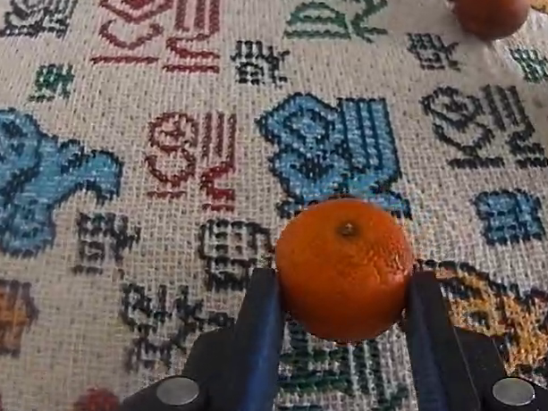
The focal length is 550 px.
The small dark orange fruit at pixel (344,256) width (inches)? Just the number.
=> 1.1
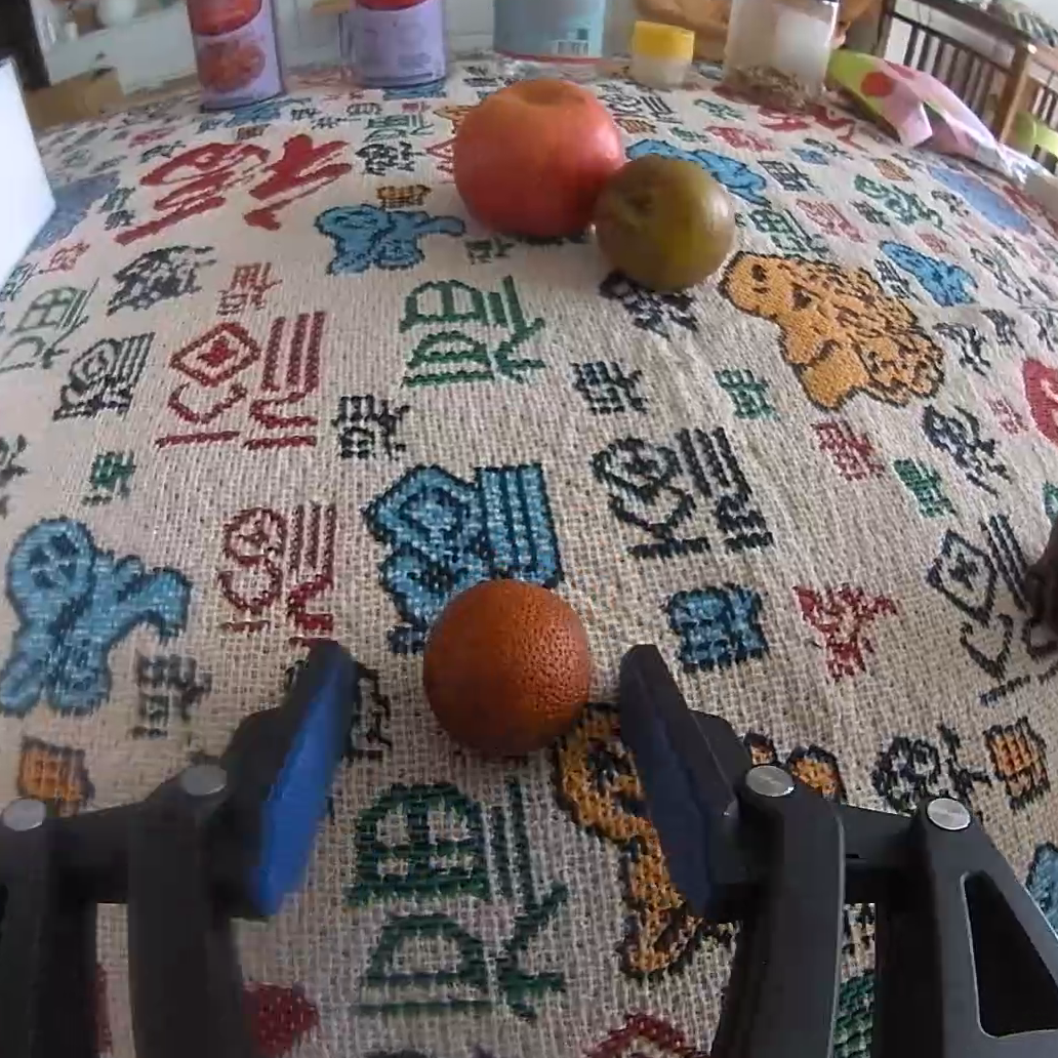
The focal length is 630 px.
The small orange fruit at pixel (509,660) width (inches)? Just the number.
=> 1.1
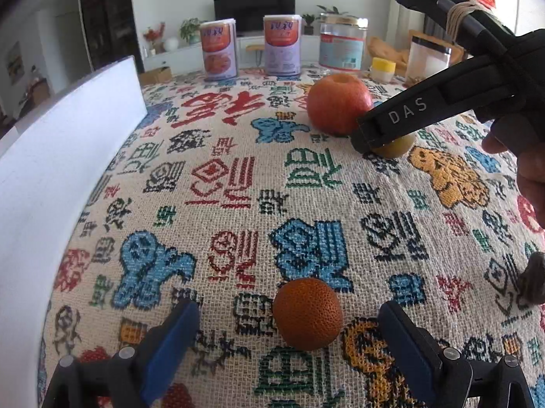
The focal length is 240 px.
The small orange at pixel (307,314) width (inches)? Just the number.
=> 1.1
